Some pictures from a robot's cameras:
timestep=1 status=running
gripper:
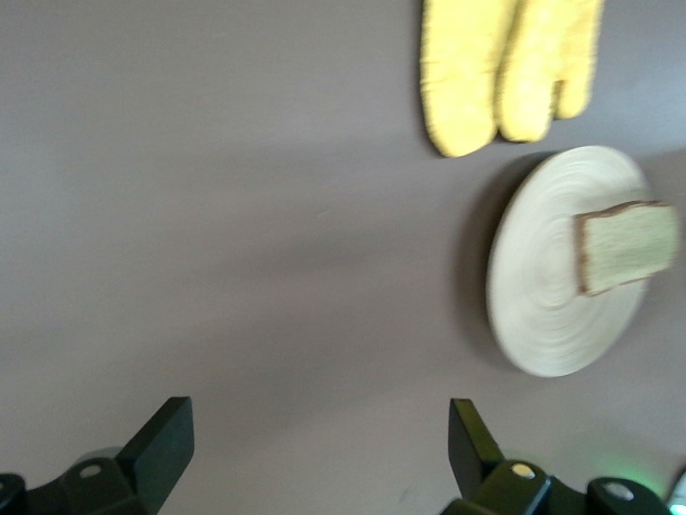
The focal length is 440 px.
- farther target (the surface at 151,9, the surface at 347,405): the surface at 347,405
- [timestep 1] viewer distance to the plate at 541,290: 574 mm
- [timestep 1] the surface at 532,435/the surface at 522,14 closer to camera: the surface at 522,14
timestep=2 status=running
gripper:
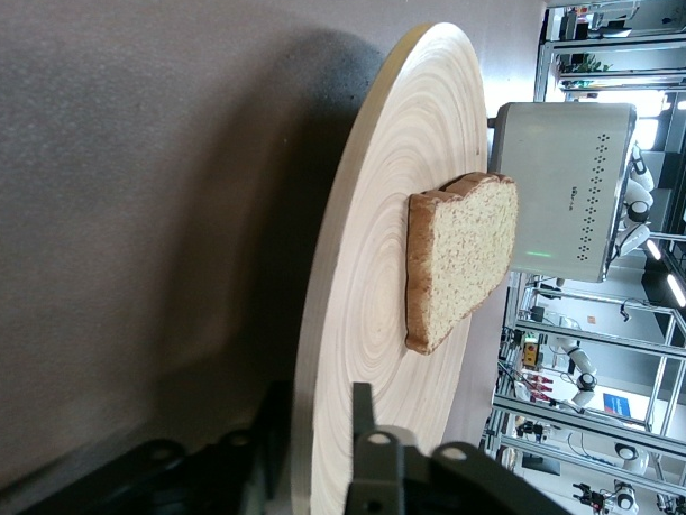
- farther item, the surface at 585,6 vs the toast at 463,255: the surface at 585,6
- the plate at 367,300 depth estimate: 247 mm
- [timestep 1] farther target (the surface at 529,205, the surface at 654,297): the surface at 654,297
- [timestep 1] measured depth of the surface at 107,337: 365 mm
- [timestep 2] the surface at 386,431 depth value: 122 mm
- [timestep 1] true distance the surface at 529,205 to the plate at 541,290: 124 mm
